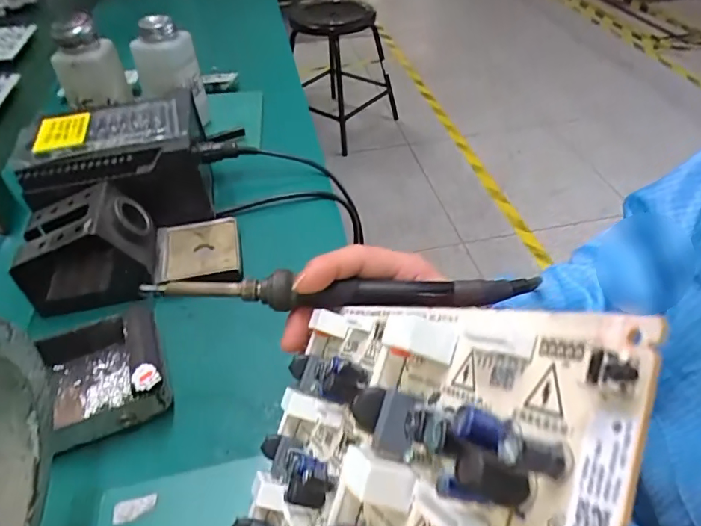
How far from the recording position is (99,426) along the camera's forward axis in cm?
30.0

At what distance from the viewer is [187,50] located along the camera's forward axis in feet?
1.697

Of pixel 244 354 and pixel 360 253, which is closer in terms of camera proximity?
pixel 360 253

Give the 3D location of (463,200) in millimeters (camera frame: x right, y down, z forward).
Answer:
(385, -212, 1648)

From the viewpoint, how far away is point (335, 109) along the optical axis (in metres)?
2.293

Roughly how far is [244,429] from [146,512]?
0.070 m

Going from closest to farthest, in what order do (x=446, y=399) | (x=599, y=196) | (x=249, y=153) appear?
(x=446, y=399) < (x=249, y=153) < (x=599, y=196)

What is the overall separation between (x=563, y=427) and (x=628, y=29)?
285.2cm

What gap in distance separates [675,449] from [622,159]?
1735 mm

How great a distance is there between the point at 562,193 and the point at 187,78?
147.4 cm

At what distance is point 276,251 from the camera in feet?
1.656

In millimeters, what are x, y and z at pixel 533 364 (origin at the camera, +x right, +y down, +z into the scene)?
(41, 23, 110)

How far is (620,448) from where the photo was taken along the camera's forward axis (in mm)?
83

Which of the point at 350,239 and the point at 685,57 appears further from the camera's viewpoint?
the point at 685,57

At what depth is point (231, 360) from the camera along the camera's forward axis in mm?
349

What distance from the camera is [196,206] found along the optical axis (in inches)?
16.96

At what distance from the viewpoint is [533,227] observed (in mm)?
1548

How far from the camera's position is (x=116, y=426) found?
30.5 cm

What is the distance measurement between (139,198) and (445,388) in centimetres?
35.5

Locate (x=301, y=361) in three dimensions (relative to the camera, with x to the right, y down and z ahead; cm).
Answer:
(-2.5, 5.1, 25.1)

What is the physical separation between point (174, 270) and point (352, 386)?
26.4cm

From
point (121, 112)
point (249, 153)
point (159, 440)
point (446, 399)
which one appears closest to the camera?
point (446, 399)

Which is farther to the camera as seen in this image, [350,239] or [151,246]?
[350,239]
